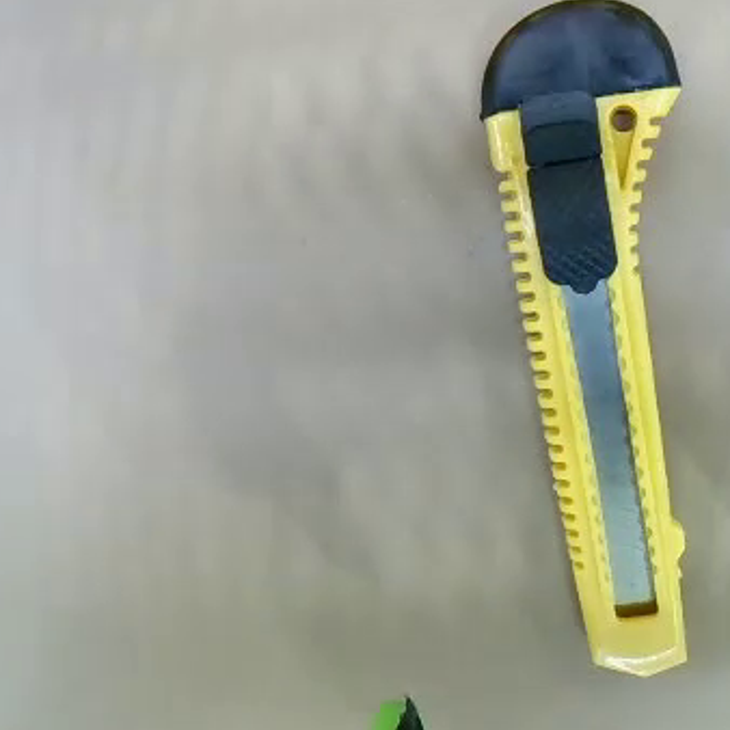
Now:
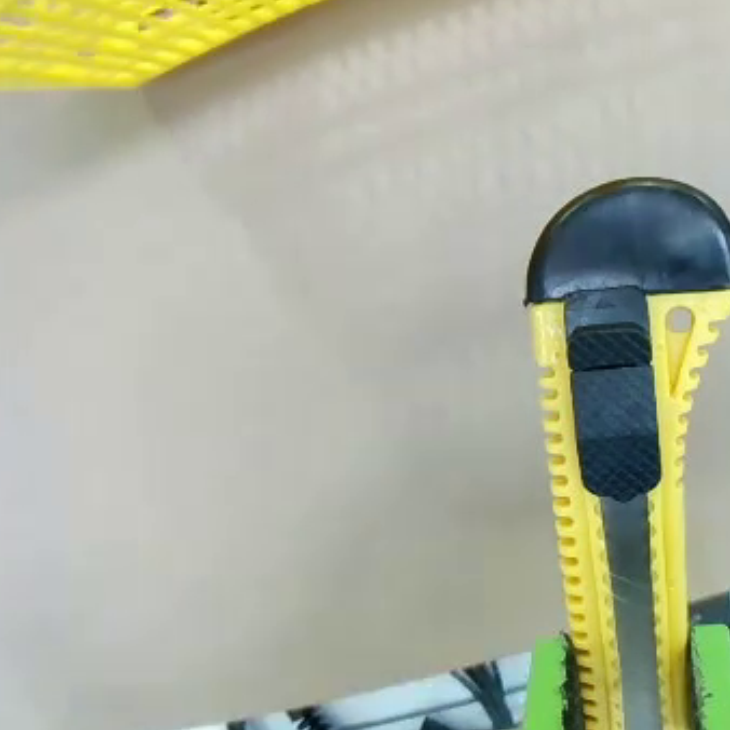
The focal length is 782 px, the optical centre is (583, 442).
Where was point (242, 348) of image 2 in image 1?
[33, 356]
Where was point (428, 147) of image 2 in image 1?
[453, 31]
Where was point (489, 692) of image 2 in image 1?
out of view
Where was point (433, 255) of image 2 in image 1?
[408, 267]
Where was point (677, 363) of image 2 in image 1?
moved
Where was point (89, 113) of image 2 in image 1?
out of view
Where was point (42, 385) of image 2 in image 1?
out of view
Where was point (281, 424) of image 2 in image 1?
[87, 503]
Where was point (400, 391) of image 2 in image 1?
[296, 511]
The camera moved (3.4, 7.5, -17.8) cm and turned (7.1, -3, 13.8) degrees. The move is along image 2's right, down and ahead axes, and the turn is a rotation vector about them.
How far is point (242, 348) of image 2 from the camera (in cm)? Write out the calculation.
In image 1: (33, 356)
Lens distortion: too large to triangulate
Depth by eye ~ 34.3 cm
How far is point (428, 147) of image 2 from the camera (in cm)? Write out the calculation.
In image 1: (453, 31)
Lens distortion: too large to triangulate
Depth by eye ~ 32.5 cm
